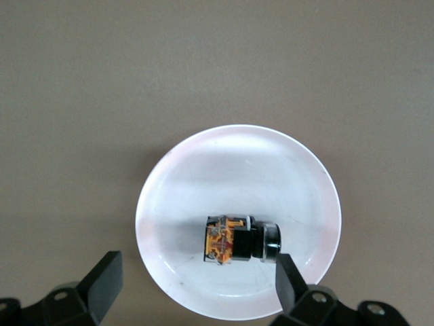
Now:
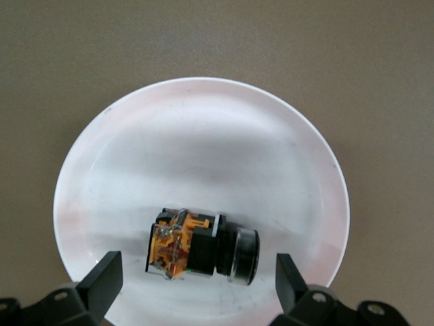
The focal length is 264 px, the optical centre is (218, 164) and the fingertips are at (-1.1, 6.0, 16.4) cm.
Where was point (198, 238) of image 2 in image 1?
[238, 233]
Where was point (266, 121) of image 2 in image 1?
[274, 147]
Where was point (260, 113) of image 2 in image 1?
[269, 143]
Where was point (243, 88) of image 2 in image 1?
[256, 128]
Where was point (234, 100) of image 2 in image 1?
[251, 136]
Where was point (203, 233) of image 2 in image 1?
[241, 229]
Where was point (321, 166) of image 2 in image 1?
[316, 174]
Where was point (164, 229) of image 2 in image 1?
[214, 229]
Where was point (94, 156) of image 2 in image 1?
[157, 186]
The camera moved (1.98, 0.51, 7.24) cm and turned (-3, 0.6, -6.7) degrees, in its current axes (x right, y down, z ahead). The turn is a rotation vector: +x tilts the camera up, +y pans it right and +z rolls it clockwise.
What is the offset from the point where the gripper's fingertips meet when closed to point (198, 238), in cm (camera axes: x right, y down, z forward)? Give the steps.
Match in image 1: (238, 233)
Lens distortion: small
Without the rotation = (238, 233) rotated by (3, -0.6, 6.7) degrees = (228, 220)
Shift in x = 228 - 198 = 30 px
Pixels from centre = 228 - 218 = 10 px
Depth = (focal length * move right - pixels from centre * move ahead) / shift = (264 * 1.98 - 10 * 7.24) / 30 = (522.72 - 72.4) / 30 = 450.32 / 30 = 15.0 cm
Right of the camera = (x - centre x) * depth / focal length = (198 - 218) * 15.0 / 264 = -1.1 cm
Down from the camera = (y - centre y) * depth / focal length = (238 - 164) * 15.0 / 264 = 4.2 cm
From the fingertips = (right, down, depth) - fingertips = (-1.1, 4.2, 15.0) - (-1.1, 6.0, 16.4) = (0.0, -1.8, -1.4) cm
Is that point where the fingertips would close? no
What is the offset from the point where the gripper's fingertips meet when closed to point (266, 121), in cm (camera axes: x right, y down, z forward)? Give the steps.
Match in image 1: (274, 147)
Lens distortion: small
Without the rotation = (274, 147) rotated by (3, -0.6, 6.7) degrees = (274, 140)
Shift in y = 140 - 121 = 19 px
Pixels from centre = 140 - 164 = -24 px
Depth = (focal length * move down - pixels from centre * move ahead) / shift = (264 * 0.51 - (-24) * 7.24) / 19 = (134.64 - (-173.76)) / 19 = 308.4 / 19 = 16.2 cm
Right of the camera = (x - centre x) * depth / focal length = (266 - 218) * 16.2 / 264 = 2.9 cm
Down from the camera = (y - centre y) * depth / focal length = (121 - 164) * 16.2 / 264 = -2.6 cm
From the fingertips = (right, down, depth) - fingertips = (2.9, -2.6, 16.2) - (-1.1, 6.0, 16.4) = (4.0, -8.6, -0.2) cm
Is that point where the fingertips would close? no
